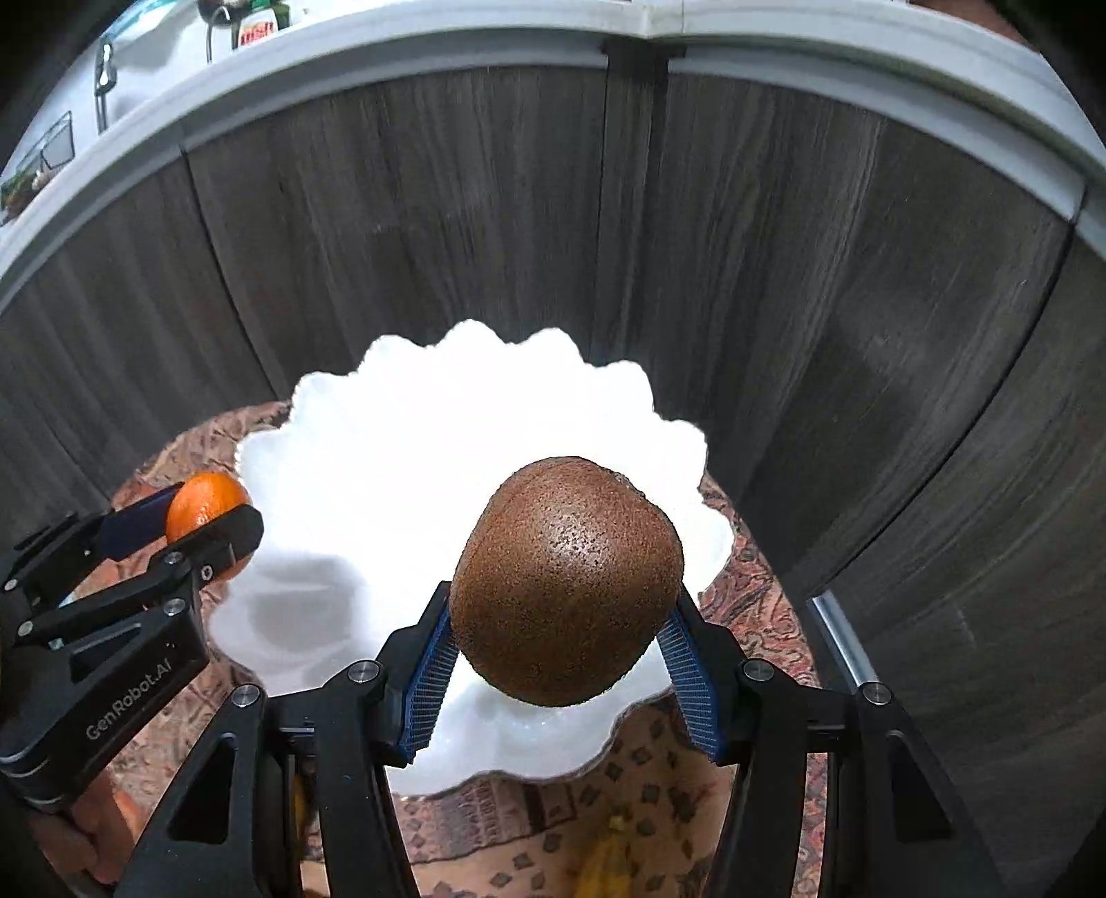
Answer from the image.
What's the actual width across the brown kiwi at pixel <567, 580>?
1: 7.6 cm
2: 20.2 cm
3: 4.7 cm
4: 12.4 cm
3
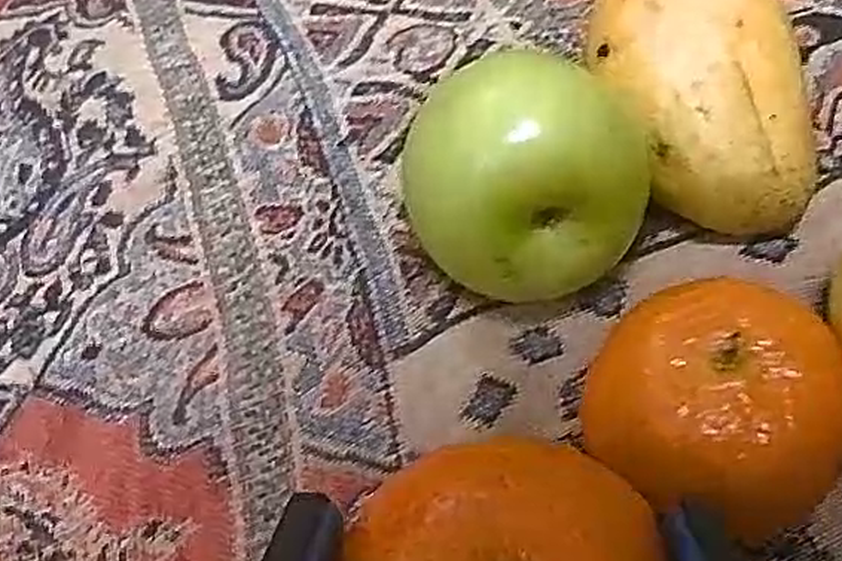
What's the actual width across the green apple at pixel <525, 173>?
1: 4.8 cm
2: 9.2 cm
1
